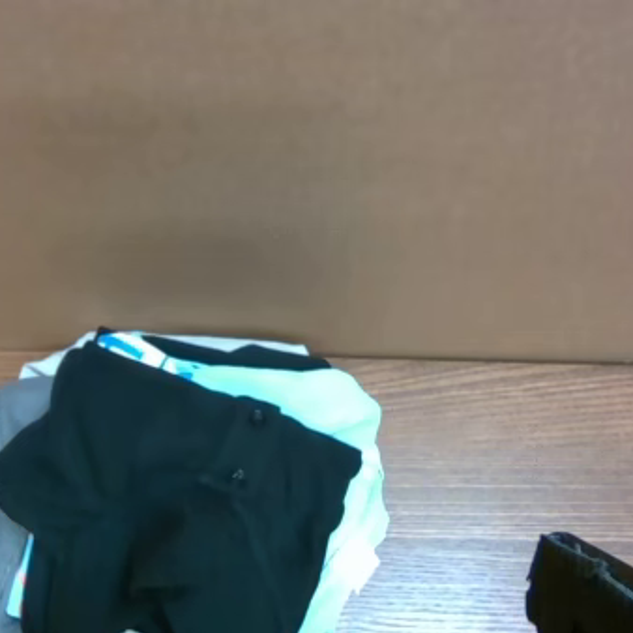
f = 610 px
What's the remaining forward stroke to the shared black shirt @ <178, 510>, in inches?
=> around 7.5 inches
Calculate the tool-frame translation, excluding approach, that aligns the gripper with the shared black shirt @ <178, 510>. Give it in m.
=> left 0.037 meters, down 0.161 meters
